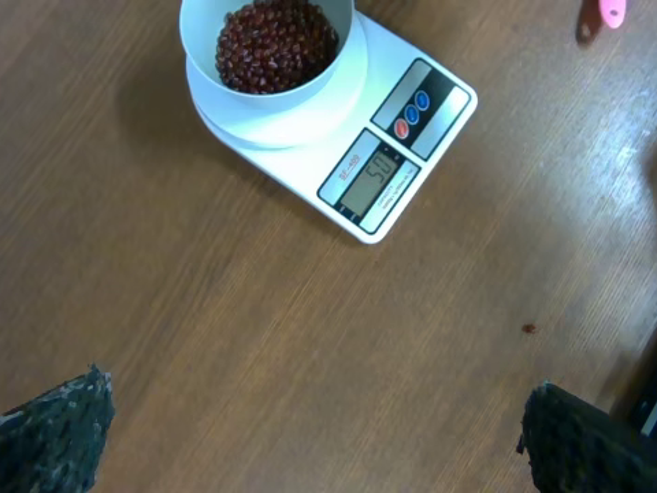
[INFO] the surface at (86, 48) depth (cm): 40.0
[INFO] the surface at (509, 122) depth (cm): 37.1
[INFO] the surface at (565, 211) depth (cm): 35.7
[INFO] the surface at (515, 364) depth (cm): 34.1
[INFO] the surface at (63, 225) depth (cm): 37.5
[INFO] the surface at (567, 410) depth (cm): 8.5
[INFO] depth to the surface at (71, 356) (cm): 35.7
